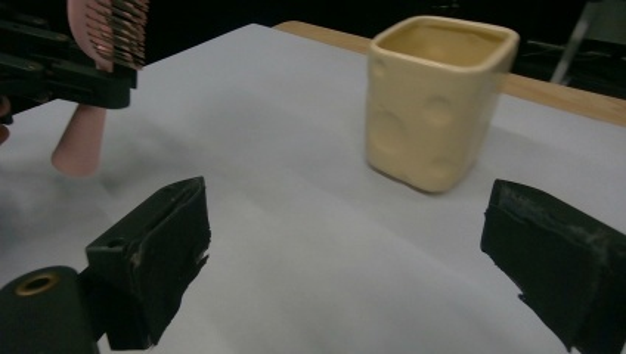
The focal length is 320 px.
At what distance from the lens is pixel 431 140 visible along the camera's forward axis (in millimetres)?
223

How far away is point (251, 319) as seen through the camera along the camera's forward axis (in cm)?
20.2

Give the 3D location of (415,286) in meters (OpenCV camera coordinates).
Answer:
(0.067, 0.072, 0.209)

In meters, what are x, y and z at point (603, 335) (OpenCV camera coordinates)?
(0.057, 0.031, 0.063)

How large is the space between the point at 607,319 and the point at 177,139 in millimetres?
364

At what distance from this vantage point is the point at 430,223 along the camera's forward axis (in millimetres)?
244

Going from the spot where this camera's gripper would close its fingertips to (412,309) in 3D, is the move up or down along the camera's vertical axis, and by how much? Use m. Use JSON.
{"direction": "down", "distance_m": 0.076}

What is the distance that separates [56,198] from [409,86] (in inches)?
12.90

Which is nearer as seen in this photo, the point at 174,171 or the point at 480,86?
the point at 480,86

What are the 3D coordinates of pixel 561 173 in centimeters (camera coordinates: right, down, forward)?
(21.1, -0.3, 26.9)

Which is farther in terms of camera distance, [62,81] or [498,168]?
[498,168]

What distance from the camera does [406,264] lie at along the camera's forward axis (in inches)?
8.69

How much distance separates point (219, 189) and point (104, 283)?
0.234m

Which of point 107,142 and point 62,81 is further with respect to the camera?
point 107,142

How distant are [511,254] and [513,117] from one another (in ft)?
1.013

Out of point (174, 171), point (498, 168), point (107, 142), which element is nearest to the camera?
point (498, 168)

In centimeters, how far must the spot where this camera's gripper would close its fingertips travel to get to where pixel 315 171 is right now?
18.5

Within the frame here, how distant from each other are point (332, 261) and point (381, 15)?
1588 millimetres

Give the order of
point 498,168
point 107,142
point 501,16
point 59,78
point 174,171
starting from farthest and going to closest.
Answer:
point 501,16 > point 107,142 > point 174,171 > point 498,168 > point 59,78

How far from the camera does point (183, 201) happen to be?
78 millimetres

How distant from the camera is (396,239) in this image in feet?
0.774

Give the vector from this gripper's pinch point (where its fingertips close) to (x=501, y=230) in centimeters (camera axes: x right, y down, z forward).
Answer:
(4.0, 0.8, -2.9)

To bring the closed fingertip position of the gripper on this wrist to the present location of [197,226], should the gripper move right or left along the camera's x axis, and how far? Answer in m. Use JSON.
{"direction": "left", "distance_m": 0.039}

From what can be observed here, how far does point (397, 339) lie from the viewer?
186 millimetres

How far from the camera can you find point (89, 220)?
276 millimetres

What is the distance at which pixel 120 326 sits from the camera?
0.064 m

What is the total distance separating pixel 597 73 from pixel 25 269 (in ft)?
6.847
